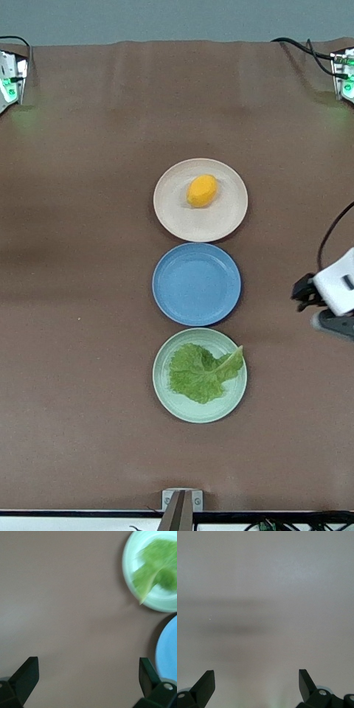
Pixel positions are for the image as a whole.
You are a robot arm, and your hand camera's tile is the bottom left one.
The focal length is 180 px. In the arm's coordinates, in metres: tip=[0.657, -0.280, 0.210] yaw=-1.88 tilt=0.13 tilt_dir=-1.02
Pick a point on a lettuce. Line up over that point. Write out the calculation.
Lettuce: at (166, 570)
Going straight down, the gripper lands at: (87, 631)
Offset right in the picture ≈ 0.164 m
Offset up in the picture ≈ 0.125 m
Picture right, in the arm's axes = (cos(yaw), sin(yaw)) = (cos(-1.88), sin(-1.88)) = (-0.304, -0.953)
Picture up, in the arm's axes = (-sin(yaw), cos(yaw)) = (0.953, -0.304)
Move = offset right * picture right + offset up * picture up = 0.164 * (-0.304, -0.953) + 0.125 * (0.953, -0.304) = (0.069, -0.194) m
New position = tip + move = (0.657, -0.280) + (0.069, -0.194) = (0.726, -0.474) m
Length of the move = sqrt(0.069^2 + (-0.194)^2) = 0.206 m
Already lined up (within 0.02 m)? 0.206 >= 0.02, so no
